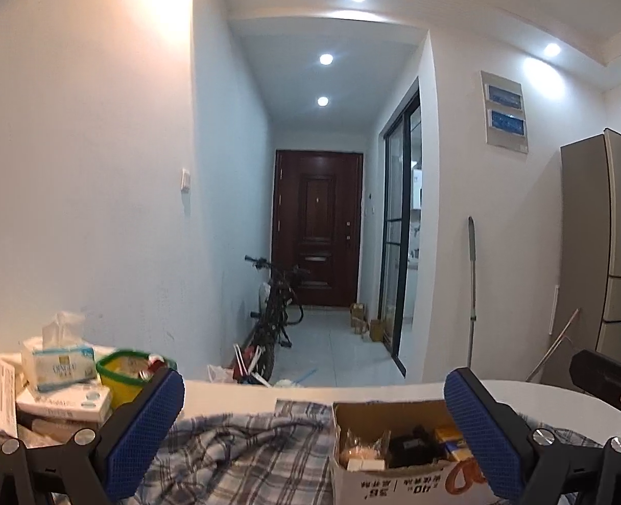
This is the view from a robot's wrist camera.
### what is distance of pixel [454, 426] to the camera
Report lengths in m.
around 0.364 m

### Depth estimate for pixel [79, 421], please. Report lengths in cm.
around 31.6 cm

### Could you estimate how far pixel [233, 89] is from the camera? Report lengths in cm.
around 195.1 cm

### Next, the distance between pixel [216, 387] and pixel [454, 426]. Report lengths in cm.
around 45.1 cm

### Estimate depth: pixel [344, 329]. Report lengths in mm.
around 3390 mm

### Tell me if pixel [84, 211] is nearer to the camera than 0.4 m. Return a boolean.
false

